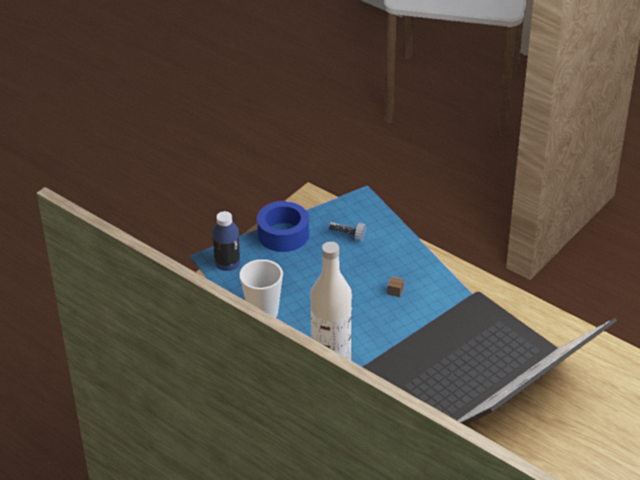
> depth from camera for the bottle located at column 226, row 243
~2.98 metres
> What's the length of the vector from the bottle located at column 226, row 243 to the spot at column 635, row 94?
~2.42 metres
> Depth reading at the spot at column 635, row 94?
~4.98 metres
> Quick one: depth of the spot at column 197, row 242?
~4.44 metres
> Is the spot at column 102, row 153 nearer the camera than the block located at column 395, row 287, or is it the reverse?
The block located at column 395, row 287
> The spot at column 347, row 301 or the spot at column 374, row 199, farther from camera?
The spot at column 374, row 199
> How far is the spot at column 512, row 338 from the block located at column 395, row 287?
~0.26 metres
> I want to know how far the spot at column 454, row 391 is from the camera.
~2.76 metres
